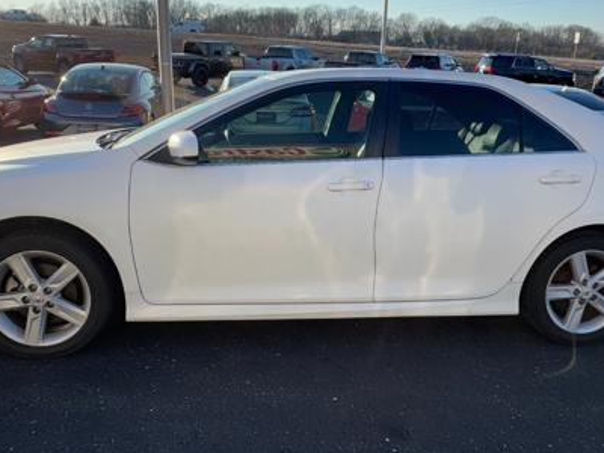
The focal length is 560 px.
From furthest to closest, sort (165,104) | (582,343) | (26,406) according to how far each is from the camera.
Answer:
(165,104)
(582,343)
(26,406)

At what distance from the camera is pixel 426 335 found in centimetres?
363

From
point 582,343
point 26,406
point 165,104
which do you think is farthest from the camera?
point 165,104

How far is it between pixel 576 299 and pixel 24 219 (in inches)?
129

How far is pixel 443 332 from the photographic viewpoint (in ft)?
12.1

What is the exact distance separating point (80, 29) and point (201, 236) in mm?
77097

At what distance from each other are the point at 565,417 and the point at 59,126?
316 inches

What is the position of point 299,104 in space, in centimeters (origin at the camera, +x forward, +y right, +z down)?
(322, -1, -71)

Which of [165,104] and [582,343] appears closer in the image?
[582,343]

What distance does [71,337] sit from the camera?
3.25 meters

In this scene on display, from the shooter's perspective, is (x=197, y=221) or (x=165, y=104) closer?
(x=197, y=221)

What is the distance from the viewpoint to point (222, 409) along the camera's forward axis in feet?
9.41

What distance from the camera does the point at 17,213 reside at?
303 cm

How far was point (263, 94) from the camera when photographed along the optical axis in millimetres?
3174

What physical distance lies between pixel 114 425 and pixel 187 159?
1.38 m

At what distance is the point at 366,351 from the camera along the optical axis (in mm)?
3430

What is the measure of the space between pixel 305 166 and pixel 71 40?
1153 inches

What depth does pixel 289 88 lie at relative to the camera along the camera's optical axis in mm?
3211

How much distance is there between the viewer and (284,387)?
10.0 ft

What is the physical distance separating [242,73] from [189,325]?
289 inches

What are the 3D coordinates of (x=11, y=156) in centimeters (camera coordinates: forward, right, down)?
(334, -170, -42)

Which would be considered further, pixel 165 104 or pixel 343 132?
pixel 165 104

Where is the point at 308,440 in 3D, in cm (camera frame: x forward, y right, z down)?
(265, 4, 100)
